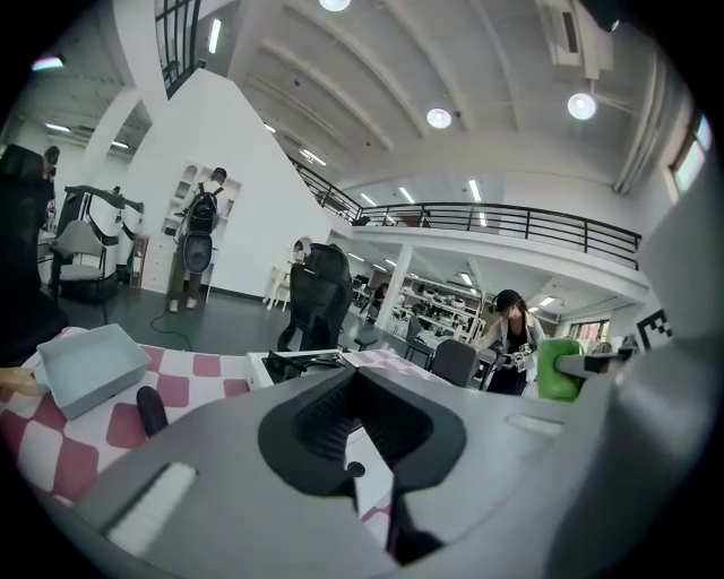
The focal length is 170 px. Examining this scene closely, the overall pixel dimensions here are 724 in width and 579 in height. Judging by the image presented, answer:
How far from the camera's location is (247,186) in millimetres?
2293

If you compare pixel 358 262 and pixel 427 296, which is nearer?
pixel 427 296

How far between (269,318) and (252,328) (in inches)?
20.63

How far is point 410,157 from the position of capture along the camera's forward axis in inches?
188.78

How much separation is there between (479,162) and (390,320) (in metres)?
5.14

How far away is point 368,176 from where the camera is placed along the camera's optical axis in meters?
5.89

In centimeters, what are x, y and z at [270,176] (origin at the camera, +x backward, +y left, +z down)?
(-252.6, 151.5, -194.1)

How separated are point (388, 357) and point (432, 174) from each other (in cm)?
590.7

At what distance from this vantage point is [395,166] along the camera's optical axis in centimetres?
516.4

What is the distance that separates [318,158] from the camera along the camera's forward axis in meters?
5.93

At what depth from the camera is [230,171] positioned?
2.02m

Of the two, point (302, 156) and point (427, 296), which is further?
point (302, 156)

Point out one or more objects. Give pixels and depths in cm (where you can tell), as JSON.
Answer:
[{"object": "green cloth", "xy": [556, 368]}, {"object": "stove", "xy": [298, 363], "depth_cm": 32.1}]

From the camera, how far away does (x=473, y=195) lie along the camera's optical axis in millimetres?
4926

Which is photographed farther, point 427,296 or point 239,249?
point 427,296

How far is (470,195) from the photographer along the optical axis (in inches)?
196.96

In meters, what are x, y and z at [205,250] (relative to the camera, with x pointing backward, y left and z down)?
(-1.562, 1.743, -0.415)

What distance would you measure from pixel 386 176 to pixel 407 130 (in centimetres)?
175.6
